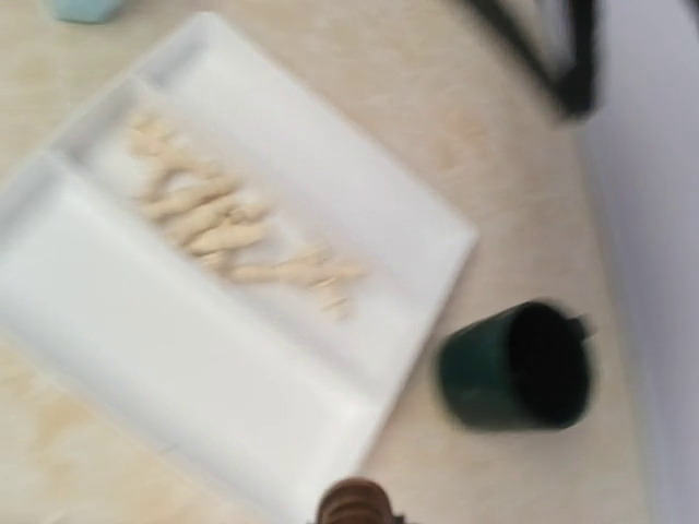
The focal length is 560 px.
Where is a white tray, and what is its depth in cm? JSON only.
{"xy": [270, 395], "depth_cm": 35.0}
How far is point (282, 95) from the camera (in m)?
0.427
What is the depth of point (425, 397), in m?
0.399
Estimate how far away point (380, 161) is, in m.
0.446
